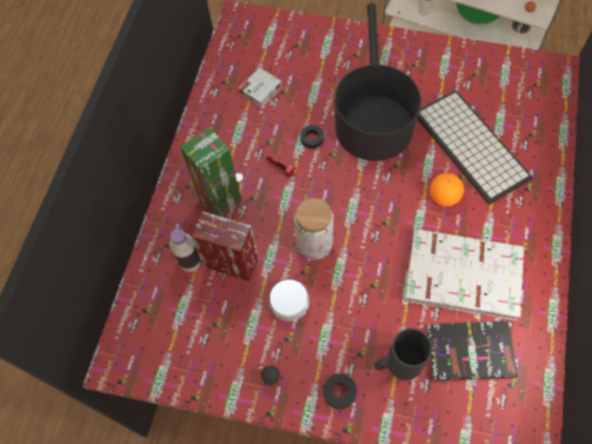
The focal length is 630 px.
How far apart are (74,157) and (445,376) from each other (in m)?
0.846

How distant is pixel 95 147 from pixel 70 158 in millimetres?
93

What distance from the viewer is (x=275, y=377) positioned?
1261 mm

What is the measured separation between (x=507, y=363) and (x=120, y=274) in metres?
0.914

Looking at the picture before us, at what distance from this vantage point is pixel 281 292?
1.340m

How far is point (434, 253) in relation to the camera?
4.519 feet

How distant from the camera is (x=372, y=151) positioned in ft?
4.855

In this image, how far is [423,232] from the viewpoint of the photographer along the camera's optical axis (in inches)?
55.18

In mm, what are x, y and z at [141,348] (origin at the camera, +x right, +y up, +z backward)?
(-322, -264, -1334)

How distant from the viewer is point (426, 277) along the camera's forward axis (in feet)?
4.440

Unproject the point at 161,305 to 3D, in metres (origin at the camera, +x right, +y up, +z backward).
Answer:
(-0.288, -0.180, -1.375)

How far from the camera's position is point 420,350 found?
4.218 ft

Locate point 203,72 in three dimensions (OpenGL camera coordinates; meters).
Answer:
(-0.238, 0.385, -1.658)

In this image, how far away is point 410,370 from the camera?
120.3 cm

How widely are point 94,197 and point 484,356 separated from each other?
2.860ft

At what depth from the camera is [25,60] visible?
2692 mm
